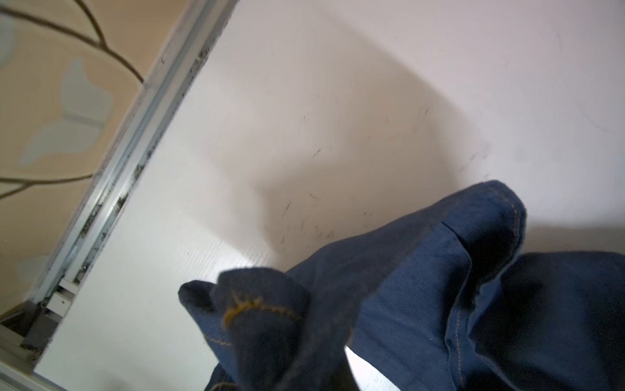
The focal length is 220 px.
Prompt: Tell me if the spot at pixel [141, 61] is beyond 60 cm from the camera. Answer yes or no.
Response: no

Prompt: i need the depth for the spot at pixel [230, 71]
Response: 22.8 cm

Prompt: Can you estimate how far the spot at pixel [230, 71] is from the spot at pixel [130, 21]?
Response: 10.4 cm

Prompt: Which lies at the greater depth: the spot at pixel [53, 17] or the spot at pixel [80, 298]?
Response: the spot at pixel [80, 298]

